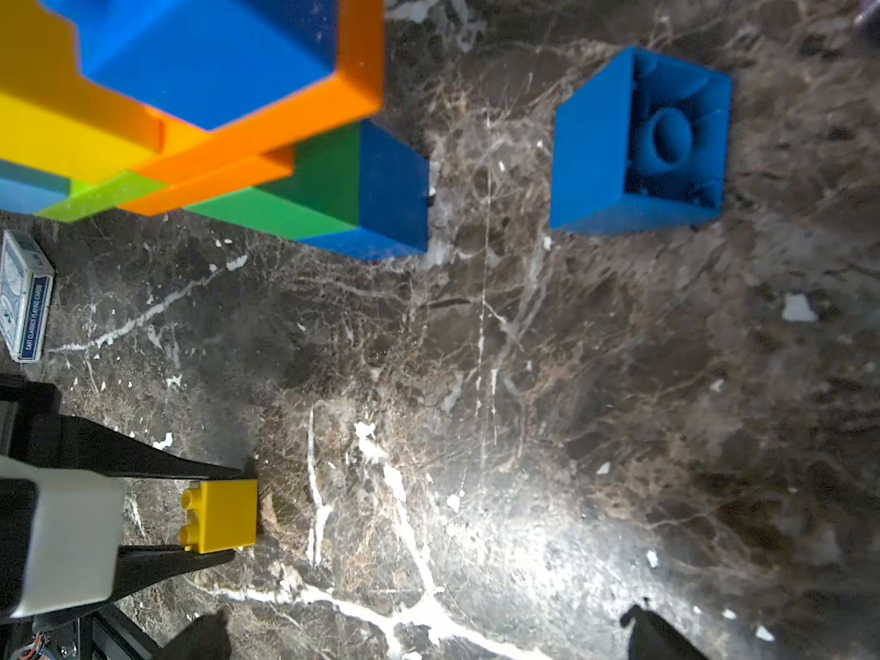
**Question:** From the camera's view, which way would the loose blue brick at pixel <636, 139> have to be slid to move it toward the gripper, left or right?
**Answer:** left

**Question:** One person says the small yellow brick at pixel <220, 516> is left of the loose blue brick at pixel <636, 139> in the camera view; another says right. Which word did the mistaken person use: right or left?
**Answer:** right

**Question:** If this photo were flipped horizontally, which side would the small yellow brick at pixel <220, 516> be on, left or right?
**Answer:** right

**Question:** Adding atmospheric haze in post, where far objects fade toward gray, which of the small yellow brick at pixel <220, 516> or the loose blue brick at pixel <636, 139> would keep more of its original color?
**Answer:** the loose blue brick

